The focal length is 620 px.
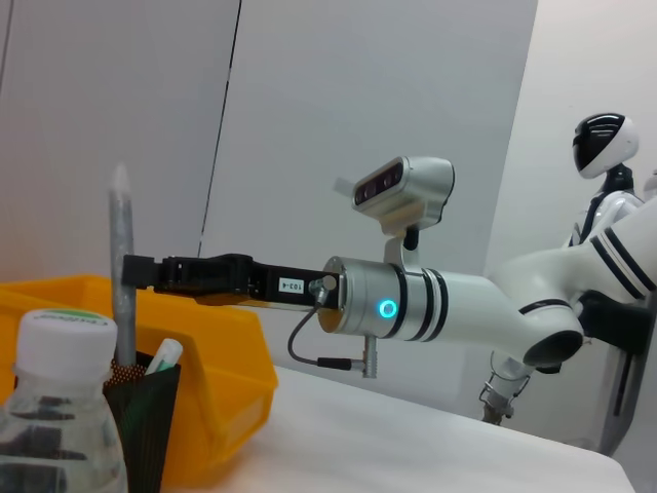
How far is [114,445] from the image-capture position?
0.743 feet

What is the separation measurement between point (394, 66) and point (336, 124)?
110mm

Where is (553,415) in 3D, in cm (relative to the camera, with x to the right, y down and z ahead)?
(84.6, 60.7, 230.3)

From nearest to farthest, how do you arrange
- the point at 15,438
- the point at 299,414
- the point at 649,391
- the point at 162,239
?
the point at 15,438 → the point at 299,414 → the point at 162,239 → the point at 649,391

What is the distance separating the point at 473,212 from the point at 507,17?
0.826 ft

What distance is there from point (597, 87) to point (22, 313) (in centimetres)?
247.7

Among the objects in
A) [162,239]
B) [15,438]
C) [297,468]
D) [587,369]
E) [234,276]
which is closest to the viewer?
[15,438]

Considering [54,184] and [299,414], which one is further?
[299,414]

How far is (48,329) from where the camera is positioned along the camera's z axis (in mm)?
204

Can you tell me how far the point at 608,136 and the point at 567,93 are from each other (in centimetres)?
51.3

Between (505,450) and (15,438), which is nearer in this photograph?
(15,438)

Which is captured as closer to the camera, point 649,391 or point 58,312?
point 58,312

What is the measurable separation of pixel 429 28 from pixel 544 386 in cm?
181.2

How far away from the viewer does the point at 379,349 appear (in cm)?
87.0

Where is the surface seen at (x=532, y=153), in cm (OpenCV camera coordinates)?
(84.7, -38.6, 253.5)

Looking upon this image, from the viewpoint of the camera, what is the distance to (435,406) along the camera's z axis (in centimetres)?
85.5

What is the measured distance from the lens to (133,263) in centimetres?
42.7

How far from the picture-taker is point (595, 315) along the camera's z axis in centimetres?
196.2

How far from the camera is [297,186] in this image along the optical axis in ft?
2.907

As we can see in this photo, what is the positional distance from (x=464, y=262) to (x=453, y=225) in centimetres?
5.2

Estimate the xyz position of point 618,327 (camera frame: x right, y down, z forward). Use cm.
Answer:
(91.5, 24.0, 194.8)

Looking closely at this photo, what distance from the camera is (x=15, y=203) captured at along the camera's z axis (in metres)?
0.560

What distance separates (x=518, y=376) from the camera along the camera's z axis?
78.32 inches
